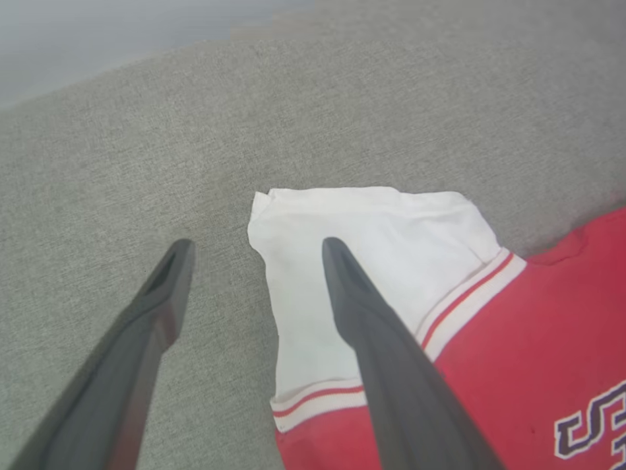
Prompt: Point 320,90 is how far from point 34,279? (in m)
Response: 0.23 m

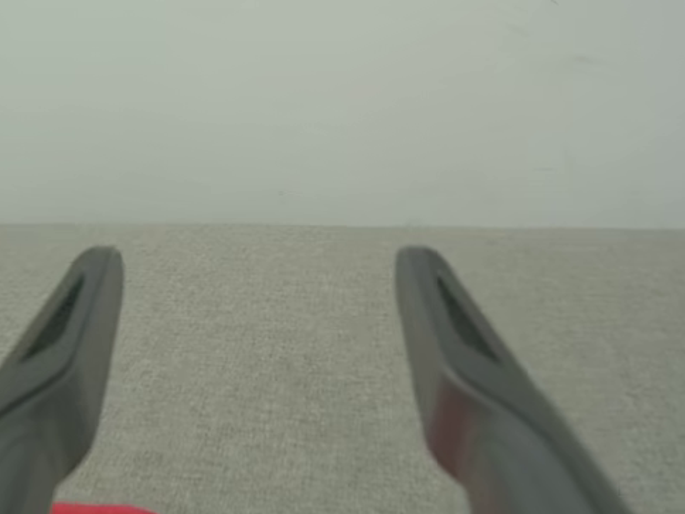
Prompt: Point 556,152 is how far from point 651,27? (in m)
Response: 0.13 m

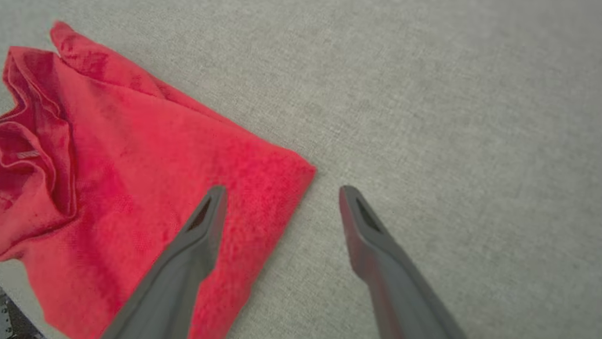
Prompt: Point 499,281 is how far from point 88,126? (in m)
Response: 0.27 m

